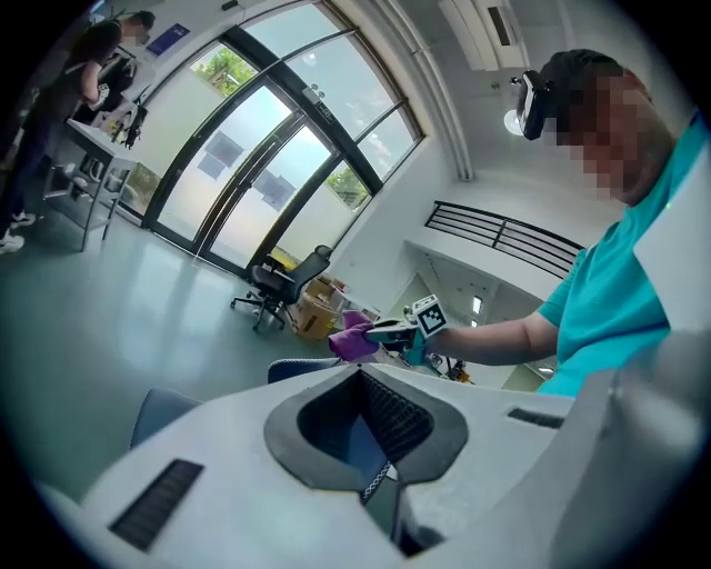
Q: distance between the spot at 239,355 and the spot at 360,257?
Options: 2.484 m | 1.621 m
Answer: 2.484 m
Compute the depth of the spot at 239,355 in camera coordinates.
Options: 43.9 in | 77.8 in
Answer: 43.9 in
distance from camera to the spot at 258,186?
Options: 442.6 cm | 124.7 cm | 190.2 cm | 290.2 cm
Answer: 190.2 cm
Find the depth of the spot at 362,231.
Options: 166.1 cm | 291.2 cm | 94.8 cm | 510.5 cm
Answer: 291.2 cm
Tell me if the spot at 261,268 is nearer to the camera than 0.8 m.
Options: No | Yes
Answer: No
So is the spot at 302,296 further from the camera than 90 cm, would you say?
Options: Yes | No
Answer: Yes
